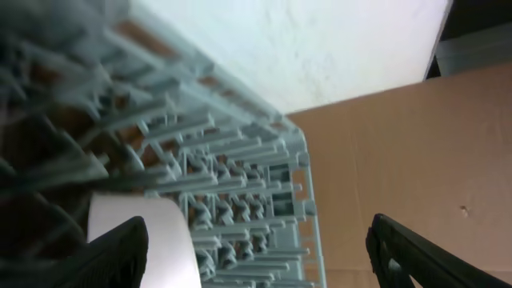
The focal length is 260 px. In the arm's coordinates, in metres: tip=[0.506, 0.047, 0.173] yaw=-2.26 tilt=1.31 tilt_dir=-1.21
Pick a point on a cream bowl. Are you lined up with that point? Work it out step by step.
Cream bowl: at (170, 248)
Spot straight below the gripper: (19, 263)
Error right in the image ≈ 0.025 m
Error up in the image ≈ 0.005 m
Image right, in the arm's axes = (cos(yaw), sin(yaw)) = (cos(-2.26), sin(-2.26)) = (-0.636, -0.772)
Image up, in the arm's axes = (-sin(yaw), cos(yaw)) = (0.772, -0.636)
Move = error right · image right + error up · image up = 0.025 · (-0.636, -0.772) + 0.005 · (0.772, -0.636) = (-0.012, -0.022) m
Goal = tip + move = (0.506, 0.047) + (-0.012, -0.022) = (0.494, 0.025) m
Length of the move = √((-0.012)² + (-0.022)²) = 0.025 m
Lined up (within 0.02 m)? 0.025 ≥ 0.02, so no
